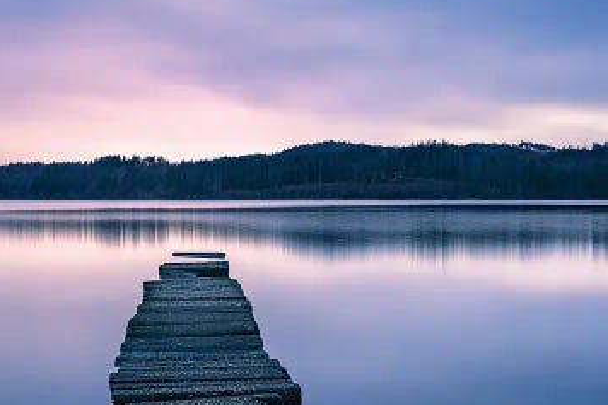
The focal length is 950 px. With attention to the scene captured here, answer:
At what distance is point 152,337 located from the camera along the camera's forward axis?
15.6m

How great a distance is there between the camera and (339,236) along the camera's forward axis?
5915 centimetres

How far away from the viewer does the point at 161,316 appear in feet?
56.6

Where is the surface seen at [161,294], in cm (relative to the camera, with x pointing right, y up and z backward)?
(-313, -202, -2053)

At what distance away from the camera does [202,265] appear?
27.0 m

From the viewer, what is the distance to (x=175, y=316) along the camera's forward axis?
1725 cm

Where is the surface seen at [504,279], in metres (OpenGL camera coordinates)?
(6.60, -2.60, -32.27)

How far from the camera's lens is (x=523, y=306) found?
2448 cm

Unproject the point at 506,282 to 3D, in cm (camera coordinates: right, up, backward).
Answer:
(641, -261, -3106)

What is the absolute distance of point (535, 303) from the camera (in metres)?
25.3

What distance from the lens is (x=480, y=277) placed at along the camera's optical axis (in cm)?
3278

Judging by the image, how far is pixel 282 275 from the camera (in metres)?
33.6
